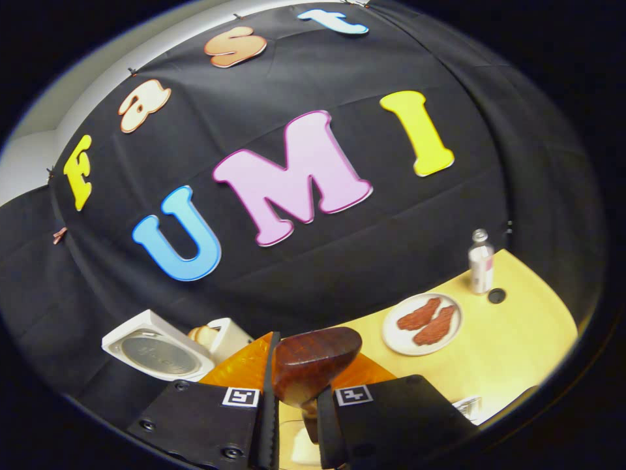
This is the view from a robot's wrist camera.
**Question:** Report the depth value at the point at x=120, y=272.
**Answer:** 53.6 cm

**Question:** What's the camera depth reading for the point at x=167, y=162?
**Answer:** 48.8 cm

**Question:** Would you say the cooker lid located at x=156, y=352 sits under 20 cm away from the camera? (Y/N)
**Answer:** N

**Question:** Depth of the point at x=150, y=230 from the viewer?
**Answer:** 54.7 cm

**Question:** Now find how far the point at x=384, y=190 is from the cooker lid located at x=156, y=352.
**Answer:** 73.6 cm

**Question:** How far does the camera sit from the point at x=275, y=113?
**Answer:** 46.3 cm

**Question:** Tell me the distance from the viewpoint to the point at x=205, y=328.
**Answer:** 50.9 cm

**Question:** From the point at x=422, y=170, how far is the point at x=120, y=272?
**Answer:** 112.3 cm

